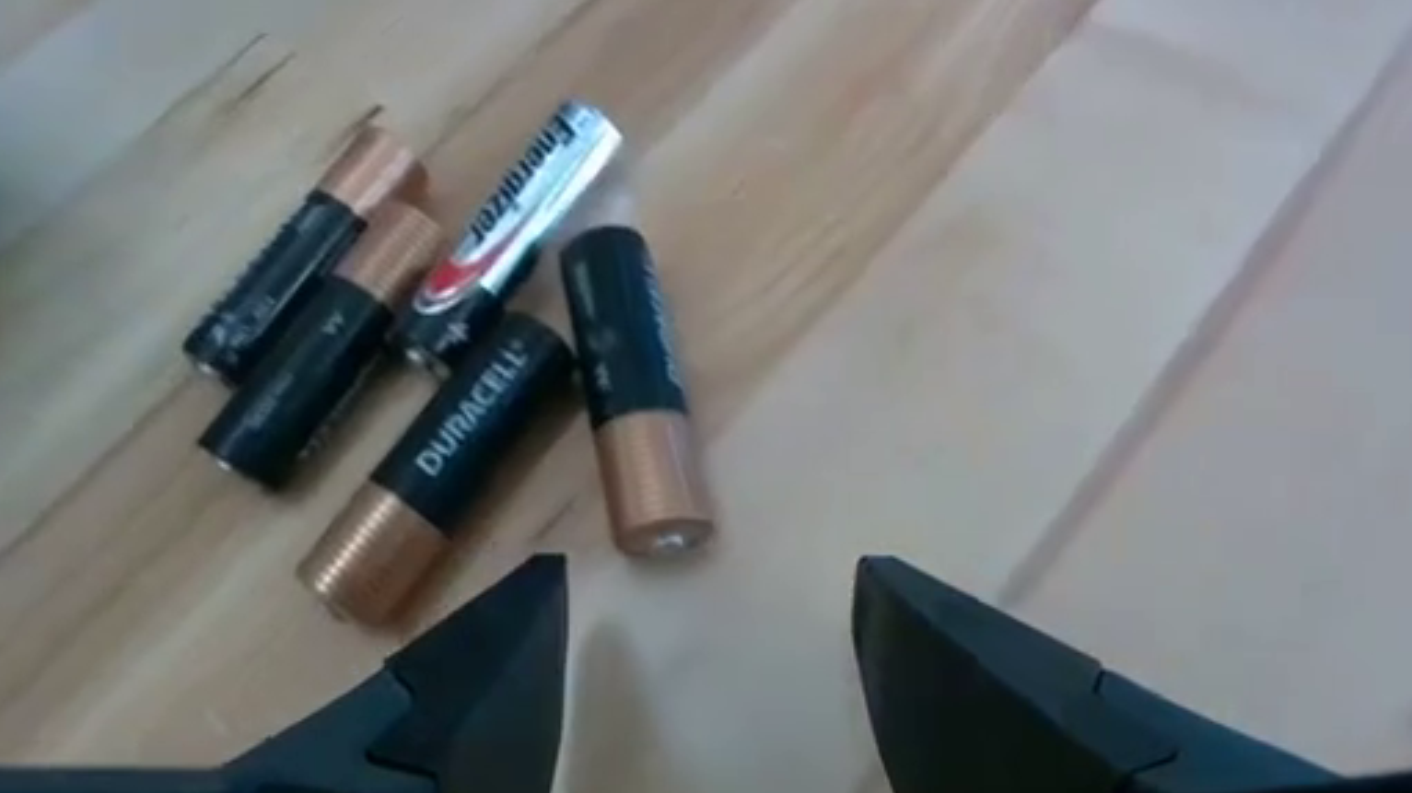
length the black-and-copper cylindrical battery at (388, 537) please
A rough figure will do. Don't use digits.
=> two inches
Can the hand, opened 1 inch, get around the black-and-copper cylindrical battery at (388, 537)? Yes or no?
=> yes
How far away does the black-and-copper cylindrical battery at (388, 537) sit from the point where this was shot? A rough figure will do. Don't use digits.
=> five inches
